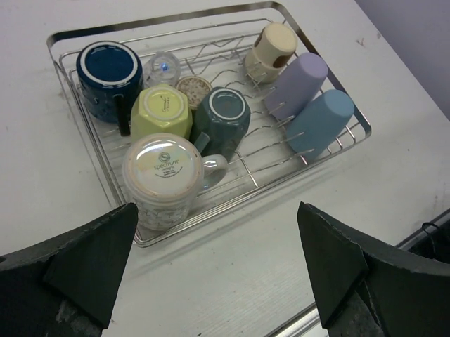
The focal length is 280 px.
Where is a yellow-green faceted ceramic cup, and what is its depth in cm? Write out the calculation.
Position in the image: (162, 110)
Opposite edges: (131, 114), (189, 110)
Apparent span = √((189 − 131)² + (114 − 110)²) = 58 px
Real span ≈ 7.0 cm
Depth = focal length × real span / apparent span = 280 × 7.0 / 58 = 33.8 cm
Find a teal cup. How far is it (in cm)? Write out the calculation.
Position in the image: (221, 123)
Opposite edges: (194, 117), (247, 129)
Apparent span = √((247 − 194)² + (129 − 117)²) = 54 px
Real span ≈ 7.2 cm
Depth = focal length × real span / apparent span = 280 × 7.2 / 54 = 37.3 cm
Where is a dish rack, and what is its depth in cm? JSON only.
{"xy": [209, 43], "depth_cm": 56.9}
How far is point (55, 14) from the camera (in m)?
0.509
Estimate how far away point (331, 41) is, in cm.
68.4
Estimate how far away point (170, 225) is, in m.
0.370
